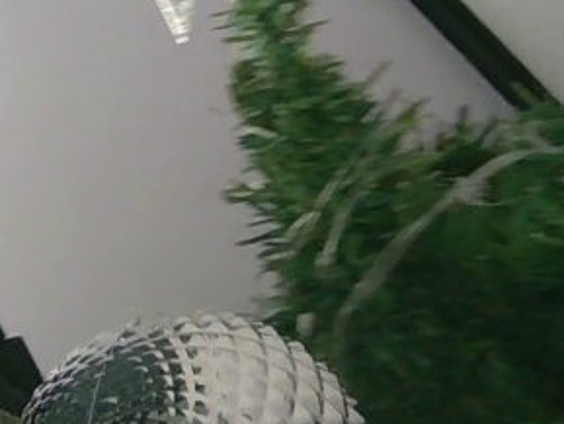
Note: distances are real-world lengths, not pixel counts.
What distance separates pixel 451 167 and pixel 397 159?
3.8cm

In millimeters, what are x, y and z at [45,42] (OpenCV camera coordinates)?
(-230, -166, 720)

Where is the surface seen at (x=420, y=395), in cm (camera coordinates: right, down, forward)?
(4.3, 5.8, 25.2)

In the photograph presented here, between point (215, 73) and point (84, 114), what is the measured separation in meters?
0.140

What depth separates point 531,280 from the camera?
275 mm

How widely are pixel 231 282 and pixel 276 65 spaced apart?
0.513 metres

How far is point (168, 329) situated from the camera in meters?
0.089

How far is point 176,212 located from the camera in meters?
0.760

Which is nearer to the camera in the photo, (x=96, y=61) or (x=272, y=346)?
(x=272, y=346)

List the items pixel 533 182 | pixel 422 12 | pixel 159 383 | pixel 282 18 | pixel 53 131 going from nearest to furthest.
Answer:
pixel 159 383, pixel 533 182, pixel 282 18, pixel 53 131, pixel 422 12

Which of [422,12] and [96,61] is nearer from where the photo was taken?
[96,61]

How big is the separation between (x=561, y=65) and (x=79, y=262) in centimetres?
52.6

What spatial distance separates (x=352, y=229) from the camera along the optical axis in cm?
26.6

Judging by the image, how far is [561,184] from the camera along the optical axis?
247 mm

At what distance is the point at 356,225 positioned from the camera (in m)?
0.266

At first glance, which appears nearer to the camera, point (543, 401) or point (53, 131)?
point (543, 401)

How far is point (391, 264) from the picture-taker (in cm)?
23.7

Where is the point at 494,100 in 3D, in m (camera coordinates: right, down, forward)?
(0.229, -0.122, 0.882)

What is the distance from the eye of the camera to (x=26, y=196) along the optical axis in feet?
2.330

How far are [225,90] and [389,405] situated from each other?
0.574 m

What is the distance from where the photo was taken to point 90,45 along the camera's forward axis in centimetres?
73.6

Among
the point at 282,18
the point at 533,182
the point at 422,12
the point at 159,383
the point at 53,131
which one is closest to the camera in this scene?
the point at 159,383

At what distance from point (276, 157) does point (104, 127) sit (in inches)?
19.36
